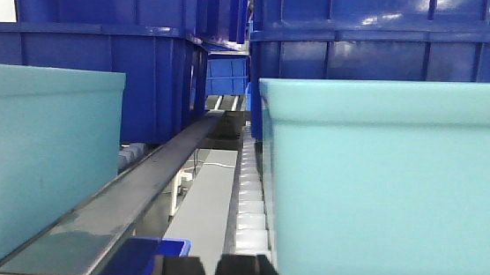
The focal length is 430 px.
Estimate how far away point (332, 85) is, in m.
0.21
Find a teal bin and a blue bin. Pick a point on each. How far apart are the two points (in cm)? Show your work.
Teal bin: pixel (23, 139), depth ~ 27.9 cm
Blue bin: pixel (161, 62), depth ~ 61.8 cm
Difference in the image plane ~ 14.2 cm
Depth difference = 61.8 - 27.9 = 33.9 cm
Distance = sqrt(difference in the image plane**2 + depth difference**2) = sqrt(14.2**2 + 33.9**2) = 36.8 cm
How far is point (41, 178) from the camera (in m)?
0.31
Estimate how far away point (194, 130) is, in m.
0.76
